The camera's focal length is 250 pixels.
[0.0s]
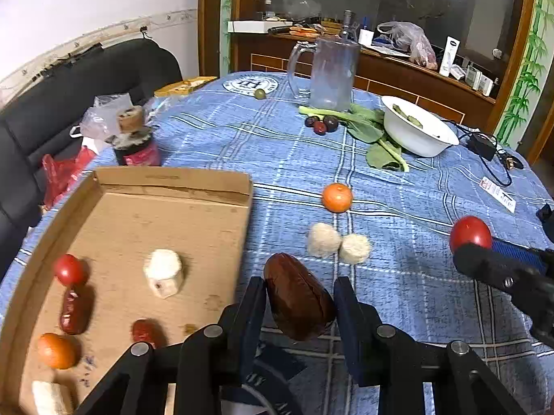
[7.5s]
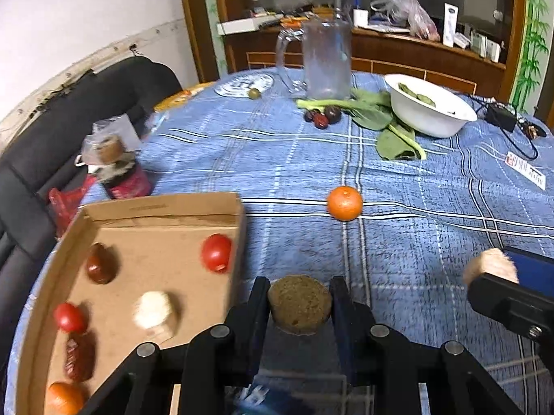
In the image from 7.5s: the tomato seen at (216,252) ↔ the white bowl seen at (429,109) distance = 291 mm.
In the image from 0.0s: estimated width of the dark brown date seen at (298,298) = 26 mm.
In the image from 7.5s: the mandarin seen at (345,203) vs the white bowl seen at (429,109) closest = The mandarin.
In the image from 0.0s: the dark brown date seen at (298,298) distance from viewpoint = 105 mm.
